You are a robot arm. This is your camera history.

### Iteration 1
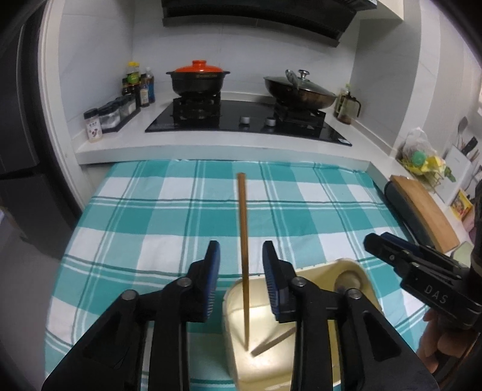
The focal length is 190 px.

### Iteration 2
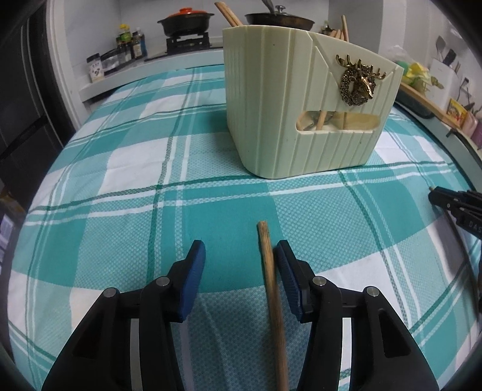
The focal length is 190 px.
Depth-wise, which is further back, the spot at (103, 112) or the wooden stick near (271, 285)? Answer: The spot at (103, 112), by depth.
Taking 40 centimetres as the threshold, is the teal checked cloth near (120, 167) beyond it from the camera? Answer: No.
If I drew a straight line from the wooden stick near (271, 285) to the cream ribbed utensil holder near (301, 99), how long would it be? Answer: Somewhere around 12.0 centimetres.
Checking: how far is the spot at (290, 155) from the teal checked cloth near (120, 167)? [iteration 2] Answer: I get 17.9 centimetres.
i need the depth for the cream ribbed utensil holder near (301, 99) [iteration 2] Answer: About 10.4 centimetres from the camera.
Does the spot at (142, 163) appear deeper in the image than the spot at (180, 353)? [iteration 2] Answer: Yes.
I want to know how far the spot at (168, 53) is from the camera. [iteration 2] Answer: Approximately 50.4 centimetres.
